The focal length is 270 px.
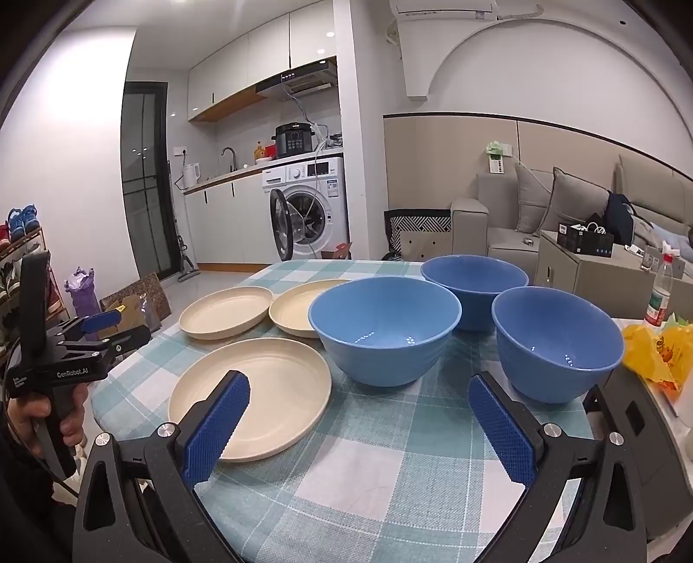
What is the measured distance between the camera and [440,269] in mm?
433

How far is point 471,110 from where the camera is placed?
148.8 cm

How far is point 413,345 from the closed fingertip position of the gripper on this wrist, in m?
0.096

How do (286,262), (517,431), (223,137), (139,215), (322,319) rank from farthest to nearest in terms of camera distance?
1. (223,137)
2. (139,215)
3. (286,262)
4. (322,319)
5. (517,431)

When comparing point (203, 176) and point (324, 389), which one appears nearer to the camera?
point (324, 389)

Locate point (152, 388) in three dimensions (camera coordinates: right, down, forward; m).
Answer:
(-0.301, 0.128, 0.282)

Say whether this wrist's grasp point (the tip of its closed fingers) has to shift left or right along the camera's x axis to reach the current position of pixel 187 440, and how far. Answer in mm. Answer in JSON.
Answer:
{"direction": "left", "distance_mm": 52}

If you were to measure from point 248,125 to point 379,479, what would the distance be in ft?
9.846

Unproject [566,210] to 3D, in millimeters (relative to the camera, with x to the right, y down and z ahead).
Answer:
(1167, -506, 1088)

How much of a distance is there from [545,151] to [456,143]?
28.21 inches

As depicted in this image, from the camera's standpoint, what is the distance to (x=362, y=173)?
58.40 inches

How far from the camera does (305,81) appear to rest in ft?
5.233

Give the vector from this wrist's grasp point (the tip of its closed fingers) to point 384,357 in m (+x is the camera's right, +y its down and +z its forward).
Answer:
(0.021, 0.012, 0.093)

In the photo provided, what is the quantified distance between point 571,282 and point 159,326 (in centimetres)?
209.5

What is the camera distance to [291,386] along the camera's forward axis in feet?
0.953

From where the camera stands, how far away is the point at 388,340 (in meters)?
0.346

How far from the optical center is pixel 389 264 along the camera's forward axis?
700mm

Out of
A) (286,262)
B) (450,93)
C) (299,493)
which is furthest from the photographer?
(450,93)

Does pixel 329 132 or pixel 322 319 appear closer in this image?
pixel 322 319

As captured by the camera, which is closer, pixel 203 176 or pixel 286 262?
pixel 286 262

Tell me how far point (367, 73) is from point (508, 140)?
111.4 cm

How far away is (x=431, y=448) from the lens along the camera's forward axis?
208mm

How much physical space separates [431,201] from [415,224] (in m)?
0.232

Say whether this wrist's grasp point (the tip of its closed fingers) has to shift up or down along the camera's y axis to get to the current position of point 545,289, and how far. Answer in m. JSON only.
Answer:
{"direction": "up", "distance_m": 0.051}

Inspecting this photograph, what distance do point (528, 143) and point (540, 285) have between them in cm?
130.8

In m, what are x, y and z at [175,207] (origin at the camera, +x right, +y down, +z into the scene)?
(-1.850, -0.936, 2.076)

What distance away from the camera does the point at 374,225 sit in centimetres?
174.4
